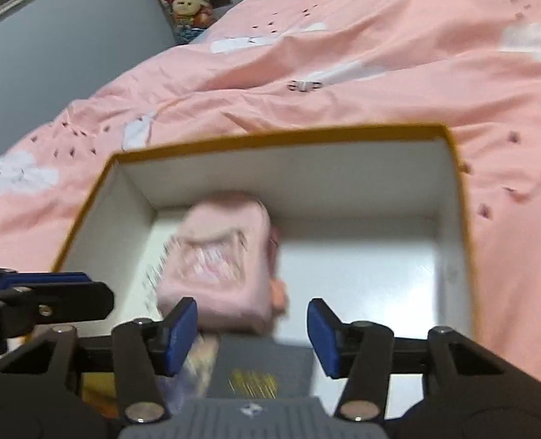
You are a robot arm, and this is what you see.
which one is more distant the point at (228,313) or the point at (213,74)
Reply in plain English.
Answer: That would be the point at (213,74).
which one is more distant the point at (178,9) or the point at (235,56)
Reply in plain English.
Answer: That would be the point at (178,9).
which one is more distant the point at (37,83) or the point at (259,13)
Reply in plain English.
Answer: That would be the point at (37,83).
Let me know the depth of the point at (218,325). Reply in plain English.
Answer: The camera is 0.276 m from the point at (218,325).
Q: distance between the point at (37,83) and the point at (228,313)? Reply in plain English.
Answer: Looks like 1.483 m.
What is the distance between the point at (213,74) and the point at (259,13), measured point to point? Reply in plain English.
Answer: Around 0.387 m, point to point.
